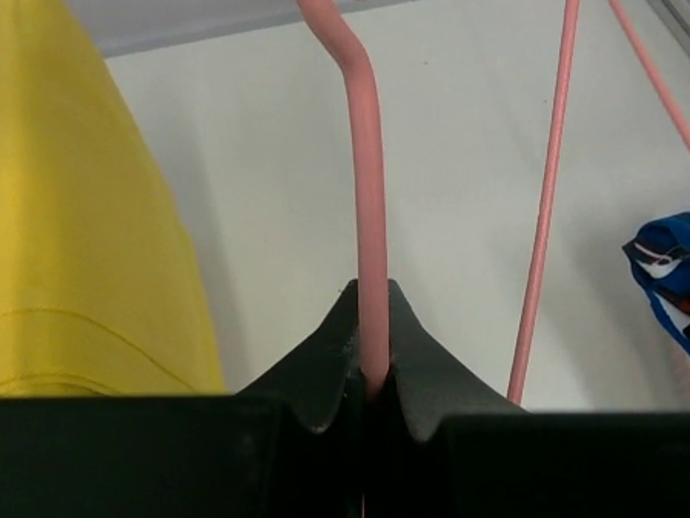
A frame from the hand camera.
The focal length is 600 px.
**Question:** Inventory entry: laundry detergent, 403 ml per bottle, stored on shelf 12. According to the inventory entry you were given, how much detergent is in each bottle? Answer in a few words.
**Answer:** 403 ml per bottle

**Question:** What distance is pixel <245, 340> from the camera at?
**Answer:** 527 millimetres.

**Question:** Looking at this photo, would you say the yellow cloth at <72, 231> is nearer to the camera than pixel <590, 66>? Yes or no?
**Answer:** Yes.

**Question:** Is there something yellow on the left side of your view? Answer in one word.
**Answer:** Yes

**Question:** Roughly how far is pixel <675, 331> from the yellow cloth at <72, 231> in the actual scene?
**Answer:** 369 millimetres.

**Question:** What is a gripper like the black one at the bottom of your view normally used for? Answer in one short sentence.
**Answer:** It is used for grasping and holding objects.

**Question:** Estimate the distance that separates pixel <590, 66> and pixel <246, 268>.
**Answer:** 422 millimetres.

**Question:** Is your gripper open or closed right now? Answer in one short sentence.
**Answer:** My gripper looks closed or nearly closed, with its fingers close together.

